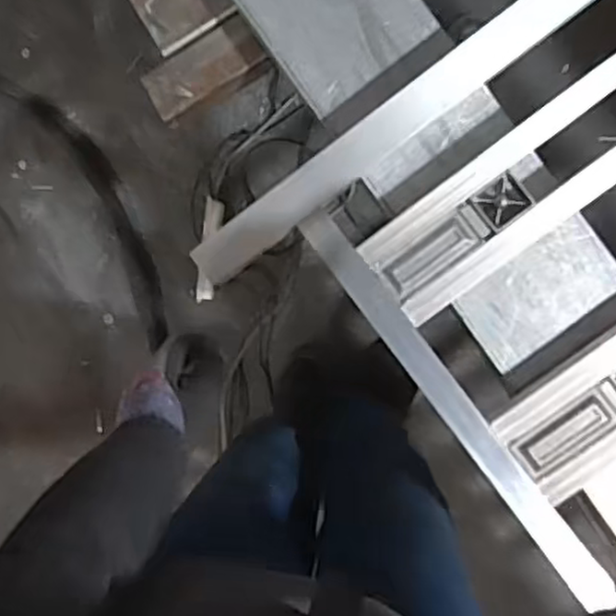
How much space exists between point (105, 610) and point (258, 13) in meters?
0.55

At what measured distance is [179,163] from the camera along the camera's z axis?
132.7cm

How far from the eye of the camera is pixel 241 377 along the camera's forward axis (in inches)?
53.27

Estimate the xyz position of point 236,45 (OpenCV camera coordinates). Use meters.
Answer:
(-0.080, -0.292, 0.754)

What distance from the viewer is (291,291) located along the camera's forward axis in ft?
4.42

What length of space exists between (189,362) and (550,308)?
0.35m

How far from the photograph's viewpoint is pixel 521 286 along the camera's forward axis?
70.8 cm

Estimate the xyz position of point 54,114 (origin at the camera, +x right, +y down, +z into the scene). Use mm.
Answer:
(-495, -380, 1315)

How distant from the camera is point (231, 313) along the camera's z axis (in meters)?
1.33

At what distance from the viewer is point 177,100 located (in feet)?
2.46

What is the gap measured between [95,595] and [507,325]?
0.46 metres

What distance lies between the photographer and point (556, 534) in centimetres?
68.2

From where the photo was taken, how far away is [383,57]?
2.286 ft

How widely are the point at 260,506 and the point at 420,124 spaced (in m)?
0.39

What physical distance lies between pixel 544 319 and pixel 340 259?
0.686ft

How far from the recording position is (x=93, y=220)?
1.34m

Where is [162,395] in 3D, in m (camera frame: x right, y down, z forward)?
(-0.116, 0.065, 0.557)

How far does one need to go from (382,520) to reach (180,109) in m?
0.51
